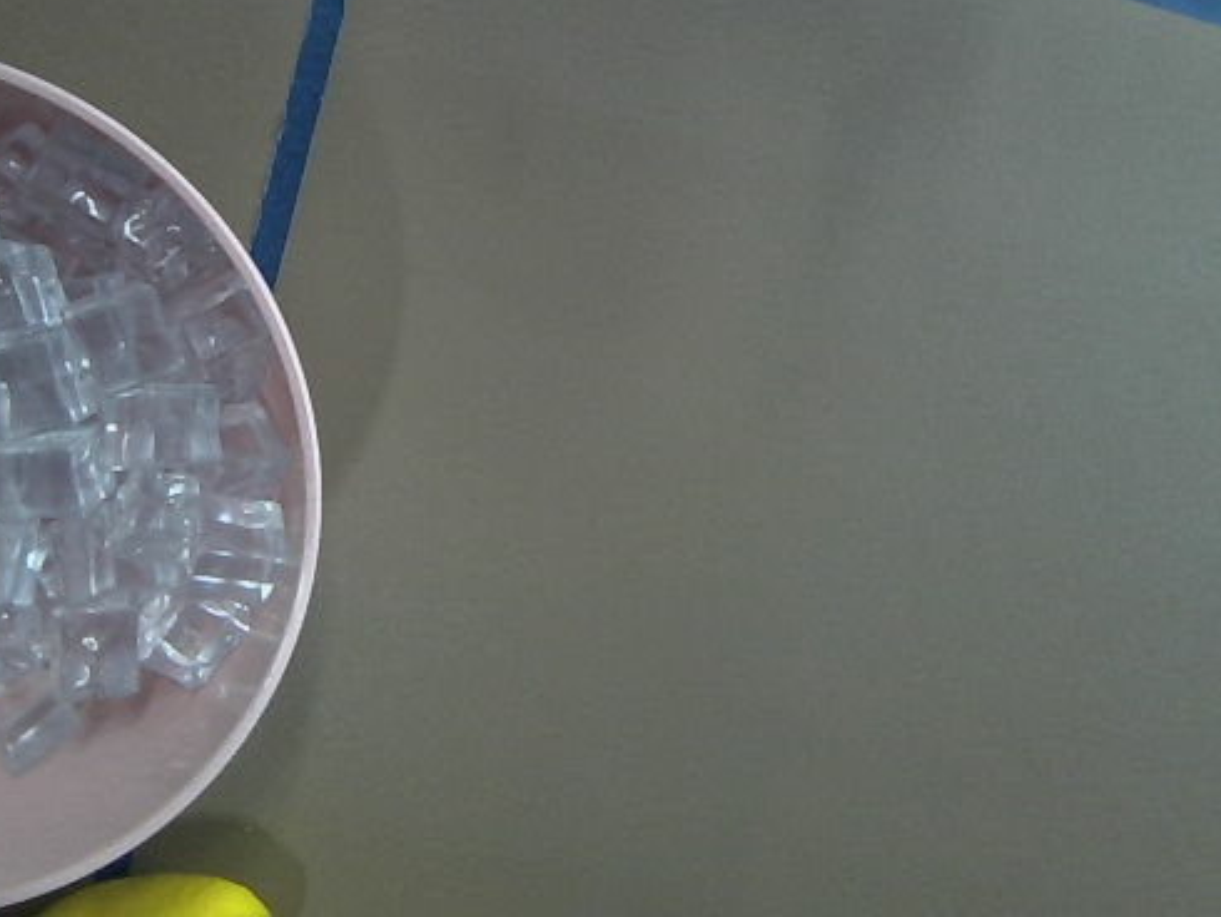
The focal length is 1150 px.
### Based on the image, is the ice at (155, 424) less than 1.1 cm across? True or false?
False

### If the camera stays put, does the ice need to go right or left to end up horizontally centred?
Right

